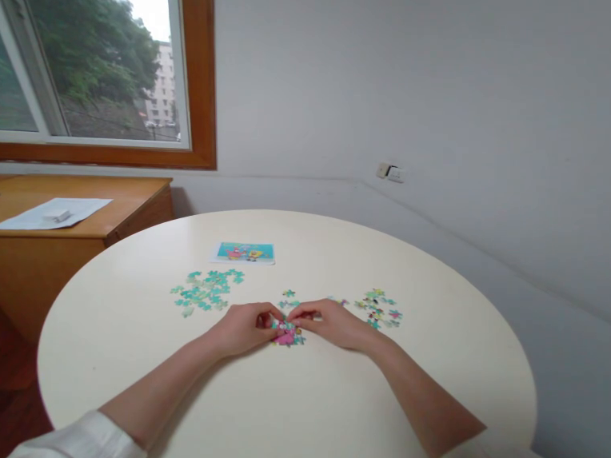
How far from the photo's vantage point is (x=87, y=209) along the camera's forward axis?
74.0 cm

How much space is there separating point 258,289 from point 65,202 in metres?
0.83

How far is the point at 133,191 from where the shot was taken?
3.262 ft

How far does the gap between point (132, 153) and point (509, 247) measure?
163.2 cm

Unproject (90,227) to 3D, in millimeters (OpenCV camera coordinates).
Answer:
(-620, -2, 644)

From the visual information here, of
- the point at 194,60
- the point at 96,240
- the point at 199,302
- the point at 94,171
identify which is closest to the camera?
the point at 199,302

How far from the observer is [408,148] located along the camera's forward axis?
1204mm

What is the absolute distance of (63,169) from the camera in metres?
1.15

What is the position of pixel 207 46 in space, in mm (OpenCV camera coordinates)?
(-428, -1067, 986)

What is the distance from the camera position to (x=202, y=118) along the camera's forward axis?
1171 millimetres

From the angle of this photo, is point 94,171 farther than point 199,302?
Yes

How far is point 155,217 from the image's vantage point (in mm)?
1085

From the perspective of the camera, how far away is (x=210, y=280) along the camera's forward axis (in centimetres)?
47.9

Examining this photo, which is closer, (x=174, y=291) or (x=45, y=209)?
(x=174, y=291)

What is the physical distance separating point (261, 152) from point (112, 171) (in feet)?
2.76

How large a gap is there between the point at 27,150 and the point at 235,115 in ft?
3.69

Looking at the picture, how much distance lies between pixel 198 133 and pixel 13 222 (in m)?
0.94

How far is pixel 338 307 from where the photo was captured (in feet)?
1.25

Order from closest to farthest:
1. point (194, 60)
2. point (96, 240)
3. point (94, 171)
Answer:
1. point (96, 240)
2. point (194, 60)
3. point (94, 171)

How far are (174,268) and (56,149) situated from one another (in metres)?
1.38

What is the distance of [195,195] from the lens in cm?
140.4

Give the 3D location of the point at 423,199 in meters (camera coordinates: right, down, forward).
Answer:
(0.451, -0.162, 1.106)
